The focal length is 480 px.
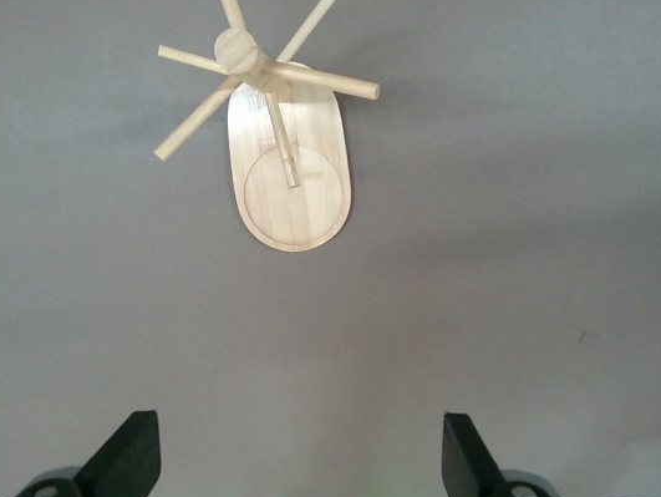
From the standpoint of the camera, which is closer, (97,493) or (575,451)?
(97,493)

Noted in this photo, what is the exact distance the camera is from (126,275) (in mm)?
610

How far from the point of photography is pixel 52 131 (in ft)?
1.861

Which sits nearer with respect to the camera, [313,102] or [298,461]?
[313,102]

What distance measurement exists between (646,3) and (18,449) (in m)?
0.980

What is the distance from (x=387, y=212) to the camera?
1.954 ft

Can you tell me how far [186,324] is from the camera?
2.053ft

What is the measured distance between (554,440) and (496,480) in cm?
66.5

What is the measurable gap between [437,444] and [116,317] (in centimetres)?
47.1

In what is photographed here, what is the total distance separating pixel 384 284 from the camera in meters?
0.617

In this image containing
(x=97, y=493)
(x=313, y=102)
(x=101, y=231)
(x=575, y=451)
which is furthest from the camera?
(x=575, y=451)

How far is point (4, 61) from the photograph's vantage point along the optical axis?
0.549 m

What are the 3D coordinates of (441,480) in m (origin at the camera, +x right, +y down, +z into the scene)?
(0.161, 0.336, 0.689)

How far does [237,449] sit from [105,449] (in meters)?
0.599

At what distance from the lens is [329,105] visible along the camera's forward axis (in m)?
0.552

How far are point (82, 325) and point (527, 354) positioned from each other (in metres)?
0.589

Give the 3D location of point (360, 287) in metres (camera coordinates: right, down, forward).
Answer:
(0.038, 0.049, 0.617)

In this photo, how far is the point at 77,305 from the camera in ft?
2.028

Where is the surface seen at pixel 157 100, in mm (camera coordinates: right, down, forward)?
(-201, -172, 562)

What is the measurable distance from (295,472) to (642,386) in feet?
1.641

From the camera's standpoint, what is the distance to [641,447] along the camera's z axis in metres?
0.682

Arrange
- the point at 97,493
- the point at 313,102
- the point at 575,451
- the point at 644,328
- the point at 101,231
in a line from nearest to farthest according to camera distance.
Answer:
the point at 97,493
the point at 313,102
the point at 101,231
the point at 644,328
the point at 575,451

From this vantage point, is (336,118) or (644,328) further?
(644,328)
